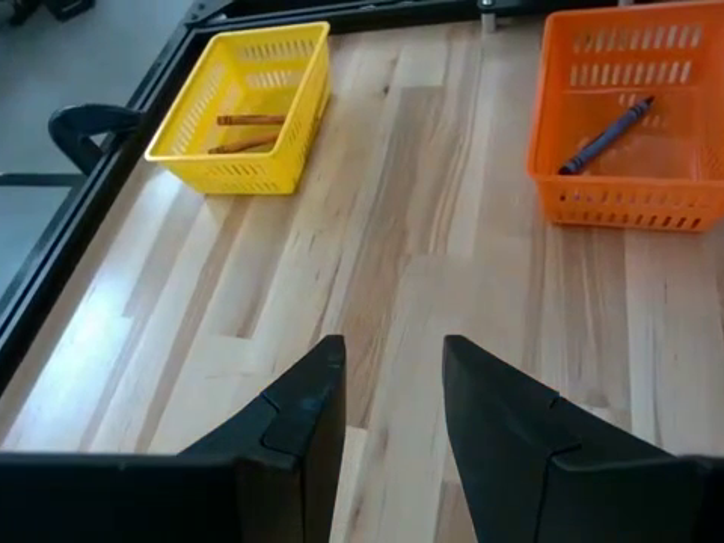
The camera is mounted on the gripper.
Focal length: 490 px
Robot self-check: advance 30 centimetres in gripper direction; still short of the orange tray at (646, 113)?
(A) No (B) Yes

(A) No

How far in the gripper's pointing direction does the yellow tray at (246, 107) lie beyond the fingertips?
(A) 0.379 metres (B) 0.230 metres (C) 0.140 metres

(A) 0.379 metres

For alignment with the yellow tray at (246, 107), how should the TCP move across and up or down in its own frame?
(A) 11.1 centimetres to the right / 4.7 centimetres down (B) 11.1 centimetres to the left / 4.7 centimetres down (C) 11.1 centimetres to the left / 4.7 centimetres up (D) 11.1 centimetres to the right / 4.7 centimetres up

(C) 11.1 centimetres to the left / 4.7 centimetres up

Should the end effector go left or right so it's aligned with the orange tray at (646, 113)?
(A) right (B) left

(A) right

